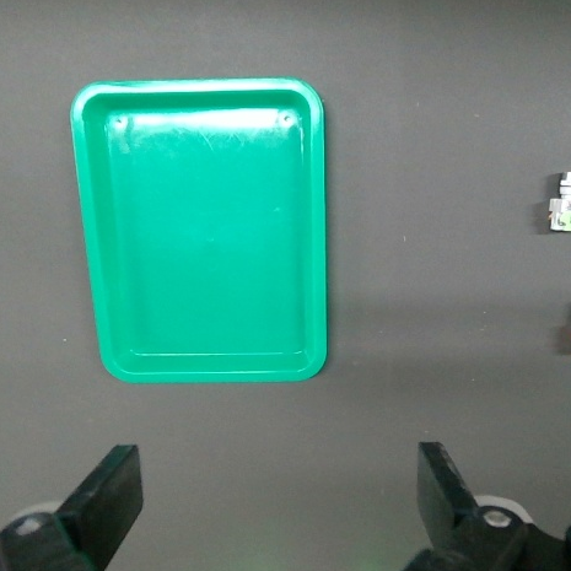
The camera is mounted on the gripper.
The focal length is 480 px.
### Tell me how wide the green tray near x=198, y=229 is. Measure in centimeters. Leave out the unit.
26.7

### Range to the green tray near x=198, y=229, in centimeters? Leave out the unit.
55.0

